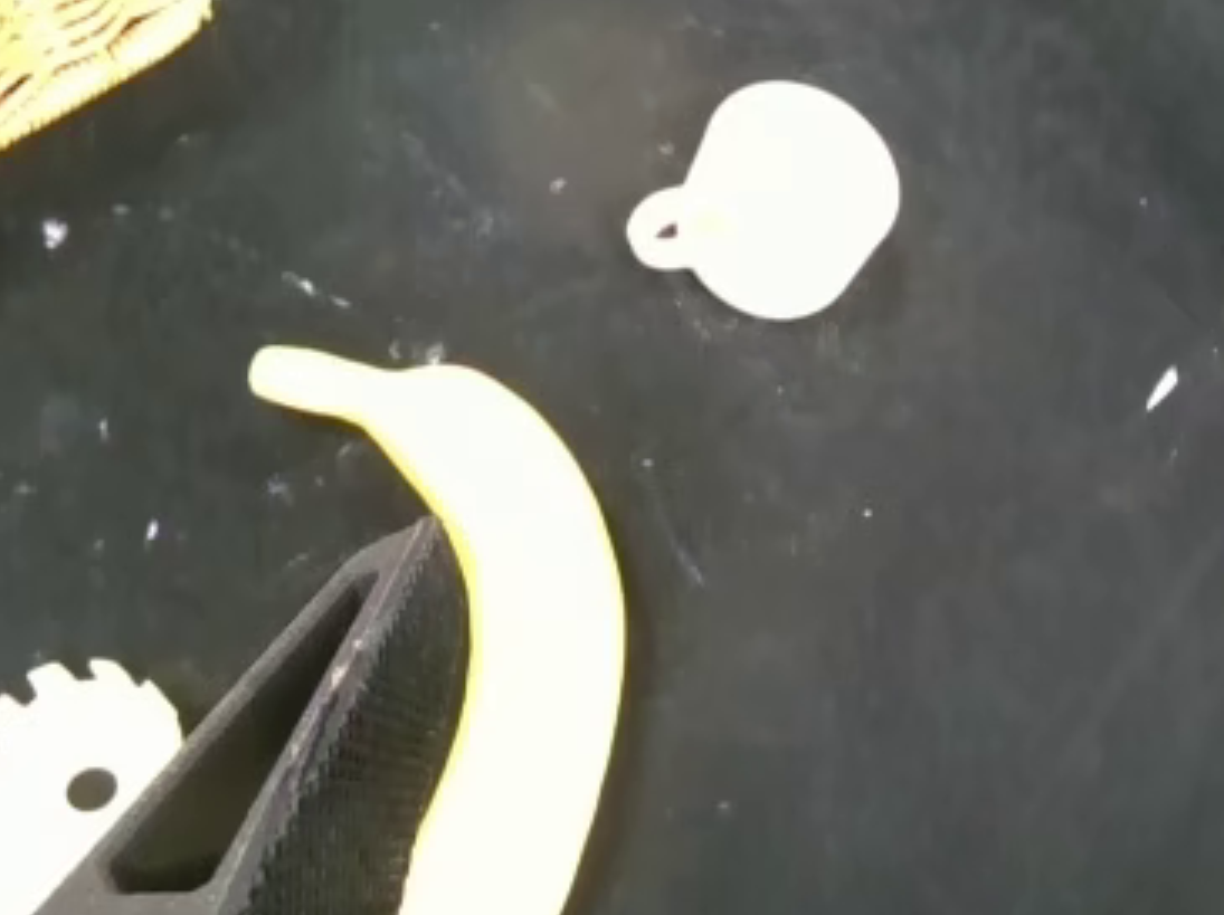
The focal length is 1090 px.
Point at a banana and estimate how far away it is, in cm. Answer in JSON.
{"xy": [467, 440], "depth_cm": 24.9}
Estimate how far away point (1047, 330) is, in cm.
35.1
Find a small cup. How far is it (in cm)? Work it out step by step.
Pixel: (779, 212)
Edge pixels: (710, 285), (855, 109)
Size in pixels = sqrt((855 - 710)^2 + (285 - 109)^2) = 228 px
True size ≈ 6.4 cm
Distance = focal length * true size / size in pixels = 1090 * 6.4 / 228 = 30.6 cm
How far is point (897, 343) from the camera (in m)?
0.330
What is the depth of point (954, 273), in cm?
34.6
